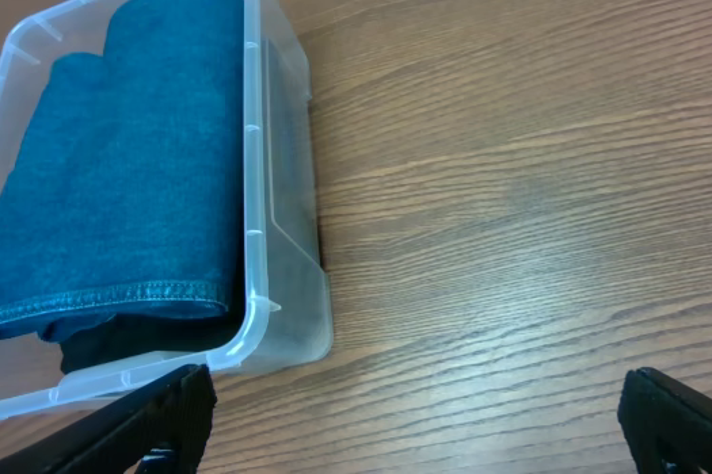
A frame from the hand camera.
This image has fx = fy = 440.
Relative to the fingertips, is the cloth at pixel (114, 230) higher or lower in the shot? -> higher
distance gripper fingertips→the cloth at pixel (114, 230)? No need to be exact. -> 286 mm
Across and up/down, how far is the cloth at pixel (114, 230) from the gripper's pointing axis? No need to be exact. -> 204 mm left, 52 mm down
